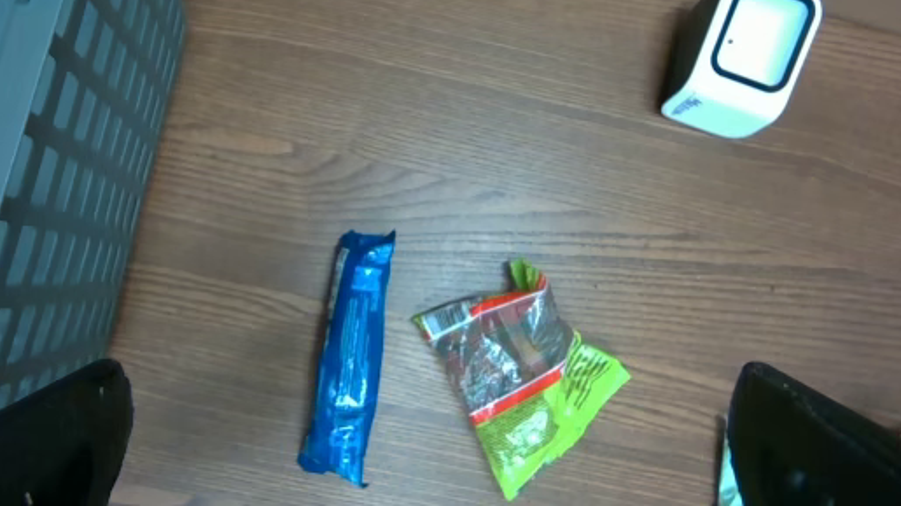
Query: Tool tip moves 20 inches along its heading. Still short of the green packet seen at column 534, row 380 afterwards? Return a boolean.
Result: false
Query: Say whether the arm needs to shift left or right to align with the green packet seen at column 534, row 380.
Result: right
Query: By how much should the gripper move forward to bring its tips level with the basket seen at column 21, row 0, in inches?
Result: 5.7
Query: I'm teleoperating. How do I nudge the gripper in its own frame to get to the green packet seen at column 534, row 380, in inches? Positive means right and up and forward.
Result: 3.4, -9.9, 10.1
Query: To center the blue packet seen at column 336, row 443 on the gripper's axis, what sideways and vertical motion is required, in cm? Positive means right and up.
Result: -6.2, -27.5
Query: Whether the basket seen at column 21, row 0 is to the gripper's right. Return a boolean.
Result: false
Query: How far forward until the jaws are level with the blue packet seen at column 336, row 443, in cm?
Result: 21.9
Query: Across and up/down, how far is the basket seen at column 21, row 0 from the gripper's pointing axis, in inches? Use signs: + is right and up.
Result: -5.8, 1.7
